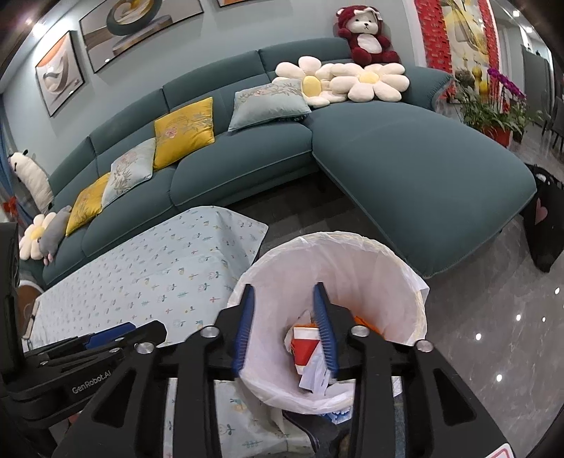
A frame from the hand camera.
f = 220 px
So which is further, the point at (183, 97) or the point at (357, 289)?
point at (183, 97)
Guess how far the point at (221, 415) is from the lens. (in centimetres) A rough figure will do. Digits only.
19
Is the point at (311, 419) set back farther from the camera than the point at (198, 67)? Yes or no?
no
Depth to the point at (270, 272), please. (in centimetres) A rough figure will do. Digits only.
33
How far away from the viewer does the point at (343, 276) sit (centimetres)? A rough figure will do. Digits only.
37
